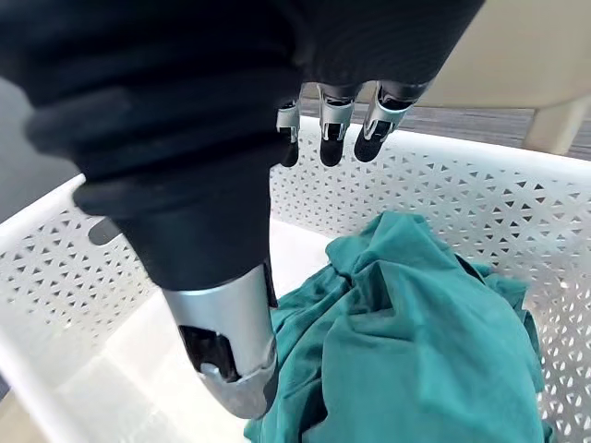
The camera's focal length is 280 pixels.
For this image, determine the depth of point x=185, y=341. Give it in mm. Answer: 61
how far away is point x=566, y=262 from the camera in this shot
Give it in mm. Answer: 182
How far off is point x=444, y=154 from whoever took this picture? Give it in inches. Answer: 7
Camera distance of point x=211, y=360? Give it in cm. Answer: 6
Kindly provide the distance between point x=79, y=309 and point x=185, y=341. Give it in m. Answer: 0.24
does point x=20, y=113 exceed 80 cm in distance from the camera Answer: Nope
